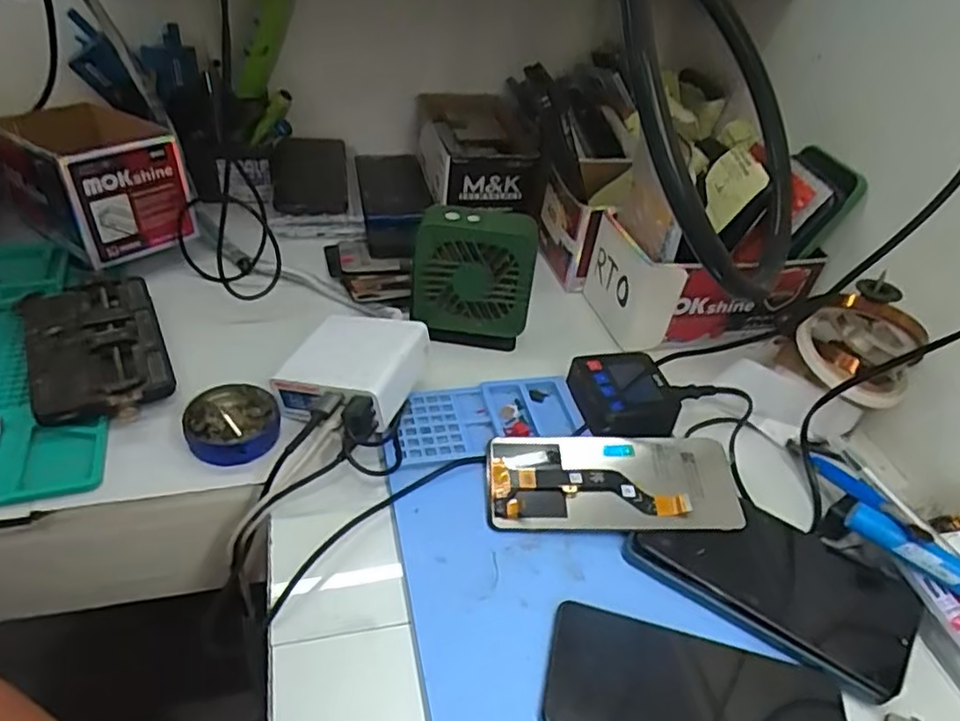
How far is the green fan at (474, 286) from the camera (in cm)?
52.8
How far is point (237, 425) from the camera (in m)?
0.442
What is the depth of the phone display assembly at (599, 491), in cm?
43.8
